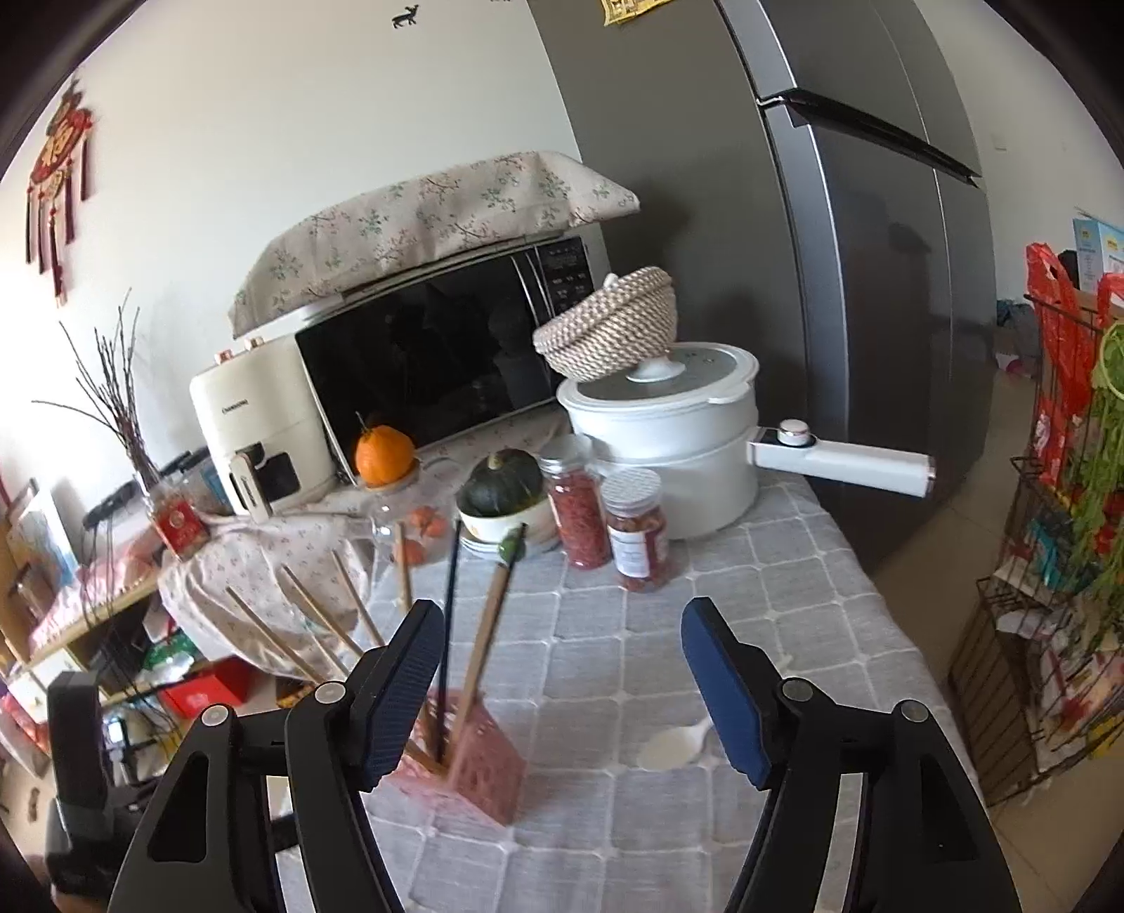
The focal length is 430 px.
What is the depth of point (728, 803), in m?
0.230
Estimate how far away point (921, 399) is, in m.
0.537
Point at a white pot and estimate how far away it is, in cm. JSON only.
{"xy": [681, 416], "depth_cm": 39.3}
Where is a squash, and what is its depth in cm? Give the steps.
Pixel: (505, 483)
Endpoints: (487, 456), (508, 515)
Size in the image = sqrt((508 - 487)^2 + (515 - 456)^2) = 63 px
True size ≈ 8.0 cm
Distance from the camera = focal length * true size / size in the image = 430 * 8.0 / 63 = 54.6 cm
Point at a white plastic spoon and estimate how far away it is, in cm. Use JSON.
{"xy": [676, 746], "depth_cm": 28.5}
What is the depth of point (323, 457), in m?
0.659
